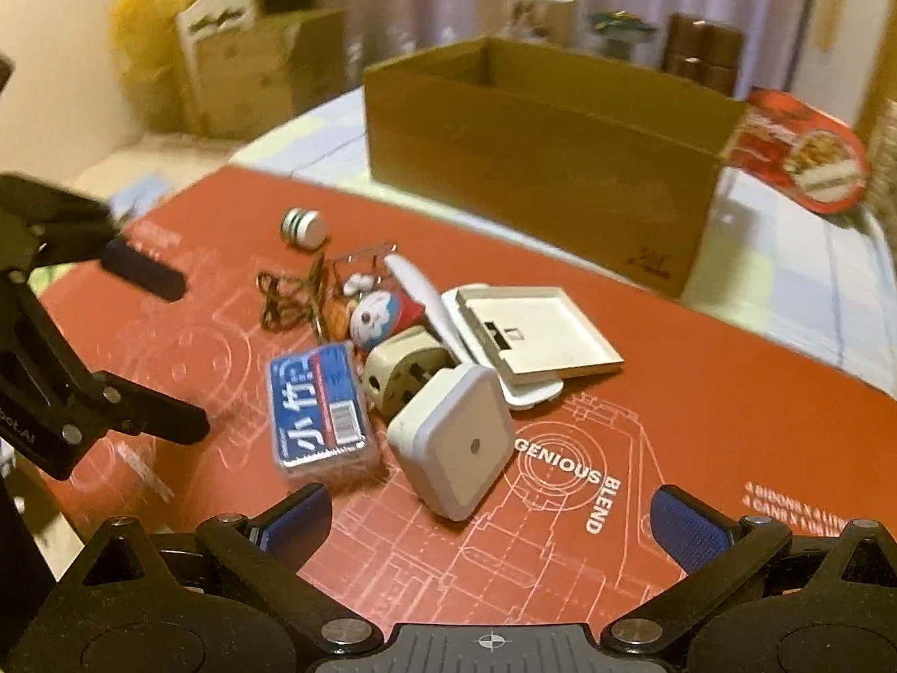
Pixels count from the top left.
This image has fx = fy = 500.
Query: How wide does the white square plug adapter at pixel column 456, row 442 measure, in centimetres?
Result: 7 centimetres
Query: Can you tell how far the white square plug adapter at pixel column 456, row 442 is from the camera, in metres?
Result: 0.23 metres
